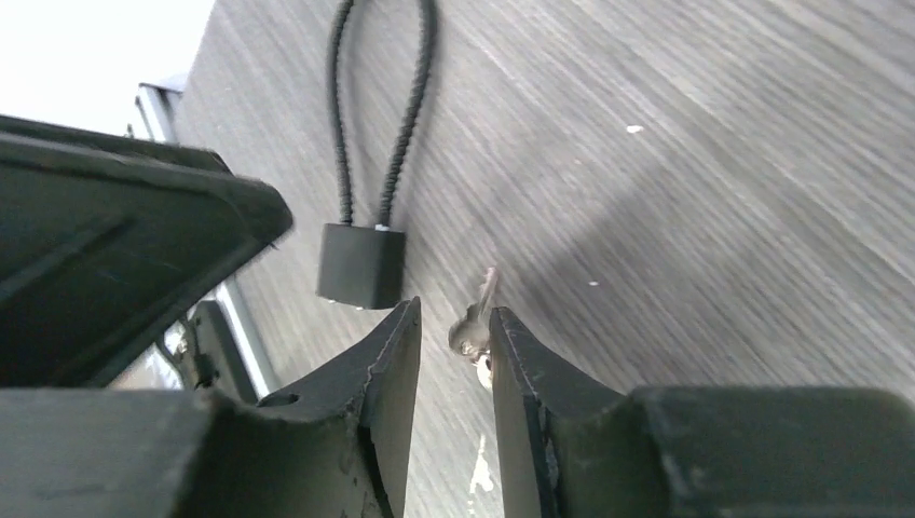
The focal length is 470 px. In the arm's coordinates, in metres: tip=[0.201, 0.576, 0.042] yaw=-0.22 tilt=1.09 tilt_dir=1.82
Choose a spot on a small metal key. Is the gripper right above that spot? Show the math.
Small metal key: pixel (468, 334)
Going straight down, the gripper lands at: (488, 309)
Offset right in the picture ≈ -0.009 m
Offset up in the picture ≈ -0.009 m
Picture right, in the arm's axes = (cos(yaw), sin(yaw)) = (cos(-0.22), sin(-0.22)) = (0.976, -0.218)
Picture up, in the arm's axes = (-sin(yaw), cos(yaw)) = (0.218, 0.976)
Move = offset right * picture right + offset up * picture up = -0.009 * (0.976, -0.218) + (-0.009) * (0.218, 0.976) = (-0.011, -0.007) m
Goal = tip + move = (0.201, 0.576) + (-0.011, -0.007) = (0.190, 0.569) m
Length of the move = sqrt((-0.011)^2 + (-0.007)^2) = 0.013 m
Lined up (within 0.02 m)? 0.013 < 0.02, so yes
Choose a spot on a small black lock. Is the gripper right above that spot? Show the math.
Small black lock: pixel (364, 253)
Going straight down, the gripper lands at: (488, 309)
Offset right in the picture ≈ -0.046 m
Offset up in the picture ≈ 0.021 m
Picture right, in the arm's axes = (cos(yaw), sin(yaw)) = (cos(-0.22), sin(-0.22)) = (0.976, -0.218)
Picture up, in the arm's axes = (-sin(yaw), cos(yaw)) = (0.218, 0.976)
Move = offset right * picture right + offset up * picture up = -0.046 * (0.976, -0.218) + 0.021 * (0.218, 0.976) = (-0.040, 0.031) m
Goal = tip + move = (0.201, 0.576) + (-0.040, 0.031) = (0.161, 0.607) m
Length of the move = sqrt((-0.040)^2 + 0.031^2) = 0.051 m
Lined up (within 0.02 m)? 0.051 >= 0.02, so no
